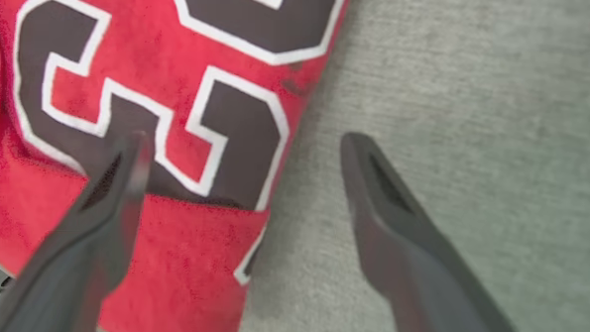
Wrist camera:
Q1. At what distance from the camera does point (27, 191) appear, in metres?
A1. 0.143 m.

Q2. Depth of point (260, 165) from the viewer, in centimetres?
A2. 12.0 cm.

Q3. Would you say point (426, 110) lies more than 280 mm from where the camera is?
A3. No.

